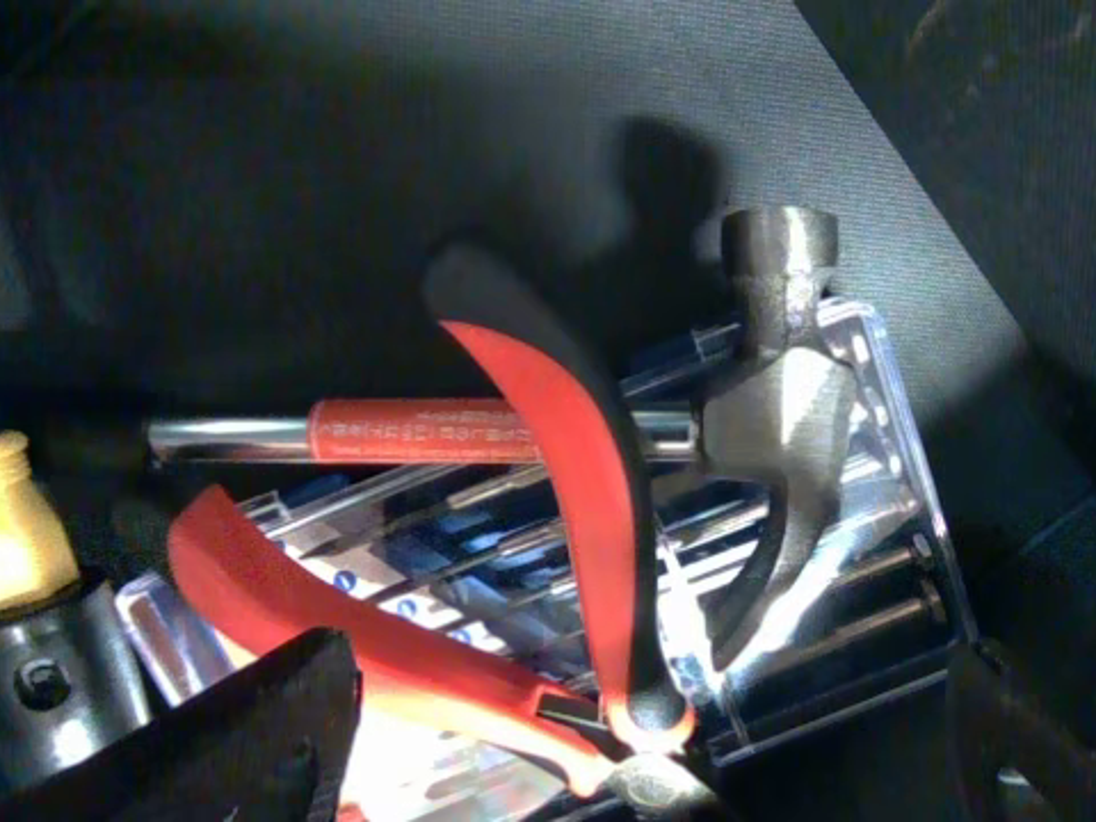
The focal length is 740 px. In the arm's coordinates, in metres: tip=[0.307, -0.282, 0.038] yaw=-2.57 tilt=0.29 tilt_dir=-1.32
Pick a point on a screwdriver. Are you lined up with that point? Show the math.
Screwdriver: pixel (37, 626)
Going straight down, the gripper lands at: (646, 647)
Gap right in the image ≈ -0.082 m
Gap up in the image ≈ 0.003 m
Image right, in the arm's axes = (cos(yaw), sin(yaw)) = (cos(-2.57), sin(-2.57)) = (-0.841, -0.541)
Image up, in the arm's axes = (-sin(yaw), cos(yaw)) = (0.541, -0.841)
Move = gap right × image right + gap up × image up = -0.082 × (-0.841, -0.541) + 0.003 × (0.541, -0.841) = (0.071, 0.042) m
Goal = tip + move = (0.307, -0.282) + (0.071, 0.042) = (0.378, -0.240) m
Length of the move = √(0.071² + 0.042²) = 0.082 m
Lined up (within 0.02 m)? 0.082 ≥ 0.02, so no
